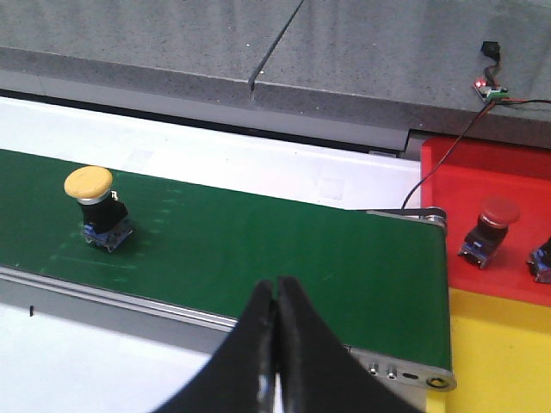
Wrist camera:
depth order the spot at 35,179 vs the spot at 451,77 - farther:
the spot at 451,77
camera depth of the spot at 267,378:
7.1 cm
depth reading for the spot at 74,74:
64.1 cm
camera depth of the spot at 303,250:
39.5 cm
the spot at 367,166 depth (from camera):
59.5 cm
